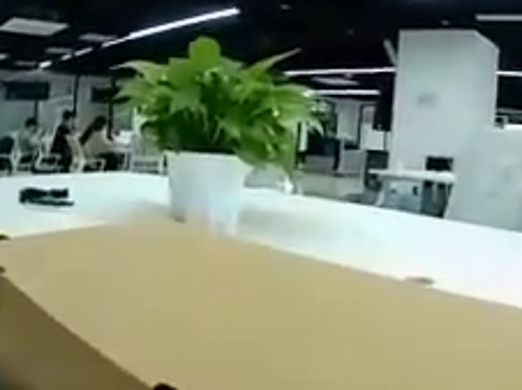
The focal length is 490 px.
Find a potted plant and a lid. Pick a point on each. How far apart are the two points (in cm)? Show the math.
Potted plant: pixel (218, 116), depth ≈ 79.4 cm
Lid: pixel (389, 388), depth ≈ 12.0 cm
Gap in the image plane ≈ 29.3 cm
Depth gap = 79.4 - 12.0 = 67.4 cm
Distance = sqrt(gap in the image plane^2 + depth gap^2) = sqrt(29.3^2 + 67.4^2) = 73.5 cm
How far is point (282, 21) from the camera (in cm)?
527.5
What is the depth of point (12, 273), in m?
0.198
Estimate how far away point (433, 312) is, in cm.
17.5
